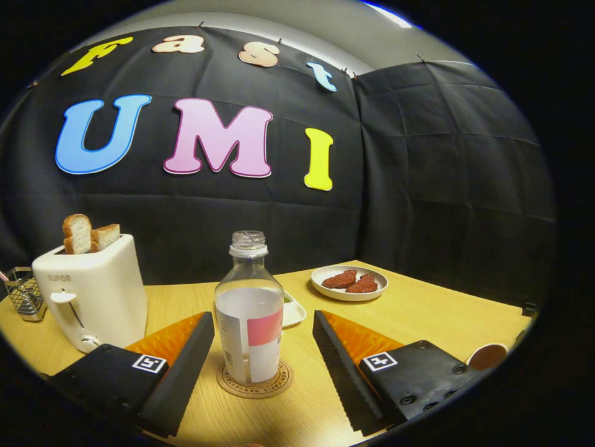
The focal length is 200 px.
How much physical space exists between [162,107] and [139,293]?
22.16 inches

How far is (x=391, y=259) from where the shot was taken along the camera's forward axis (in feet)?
3.247

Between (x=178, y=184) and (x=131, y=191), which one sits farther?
(x=178, y=184)

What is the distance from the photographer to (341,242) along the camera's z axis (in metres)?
0.972

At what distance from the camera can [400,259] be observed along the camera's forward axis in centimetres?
95.3

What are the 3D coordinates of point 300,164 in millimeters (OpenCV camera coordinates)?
(18, -259, 749)

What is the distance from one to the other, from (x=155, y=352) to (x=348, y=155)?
1068 millimetres

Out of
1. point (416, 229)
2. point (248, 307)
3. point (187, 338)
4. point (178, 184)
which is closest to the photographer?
point (187, 338)

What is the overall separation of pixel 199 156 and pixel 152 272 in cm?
39.1

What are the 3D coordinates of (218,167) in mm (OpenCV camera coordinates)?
(-222, -187, 533)

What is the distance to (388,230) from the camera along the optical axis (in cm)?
100.9

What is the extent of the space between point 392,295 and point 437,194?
27.33 inches

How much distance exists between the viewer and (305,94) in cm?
76.0

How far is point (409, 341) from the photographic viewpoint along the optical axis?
0.846 ft

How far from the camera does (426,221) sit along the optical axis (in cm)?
86.8

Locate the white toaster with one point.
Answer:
(92, 292)

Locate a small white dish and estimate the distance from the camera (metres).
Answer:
(293, 310), 0.354 metres

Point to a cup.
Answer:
(488,356)

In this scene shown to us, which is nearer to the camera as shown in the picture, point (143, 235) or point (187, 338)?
point (187, 338)

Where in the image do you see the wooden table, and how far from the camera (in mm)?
[422, 310], 365 mm

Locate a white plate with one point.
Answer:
[349,282]

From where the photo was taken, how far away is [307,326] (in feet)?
1.046

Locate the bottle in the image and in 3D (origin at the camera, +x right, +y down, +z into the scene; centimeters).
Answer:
(250, 307), at (-3.4, 7.2, 13.7)
